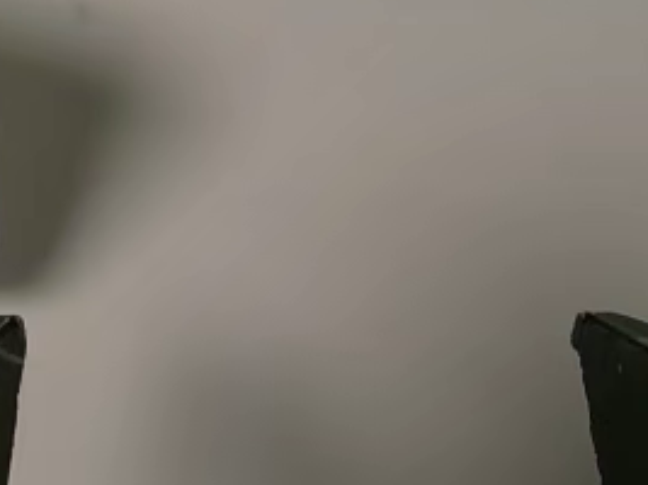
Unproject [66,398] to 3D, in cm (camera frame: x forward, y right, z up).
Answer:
(18.9, -5.2, -3.2)

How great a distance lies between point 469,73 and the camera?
0.693 ft

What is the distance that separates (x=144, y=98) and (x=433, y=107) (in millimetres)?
63

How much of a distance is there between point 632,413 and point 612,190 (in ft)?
0.333

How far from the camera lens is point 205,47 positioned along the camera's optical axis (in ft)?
0.705

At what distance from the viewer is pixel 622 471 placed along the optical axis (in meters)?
0.112

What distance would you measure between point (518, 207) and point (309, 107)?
4.9 cm

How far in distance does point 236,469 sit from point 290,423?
0.55 inches

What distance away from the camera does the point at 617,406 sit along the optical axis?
114mm

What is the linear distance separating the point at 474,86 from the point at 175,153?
0.215 ft

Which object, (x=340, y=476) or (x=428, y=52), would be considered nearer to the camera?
(x=340, y=476)

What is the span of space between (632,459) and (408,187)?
0.102 meters

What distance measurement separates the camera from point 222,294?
0.197 m

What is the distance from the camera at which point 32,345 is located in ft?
0.633

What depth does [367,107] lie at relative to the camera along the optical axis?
0.686ft

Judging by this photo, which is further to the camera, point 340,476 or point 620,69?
point 620,69

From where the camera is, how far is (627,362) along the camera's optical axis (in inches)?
4.40

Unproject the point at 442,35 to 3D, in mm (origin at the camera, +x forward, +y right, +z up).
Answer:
(214, 25, 45)

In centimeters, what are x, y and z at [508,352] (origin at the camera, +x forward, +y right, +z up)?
(19.3, 3.6, -2.2)

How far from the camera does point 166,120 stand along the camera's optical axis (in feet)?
0.687

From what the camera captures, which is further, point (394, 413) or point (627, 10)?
point (627, 10)
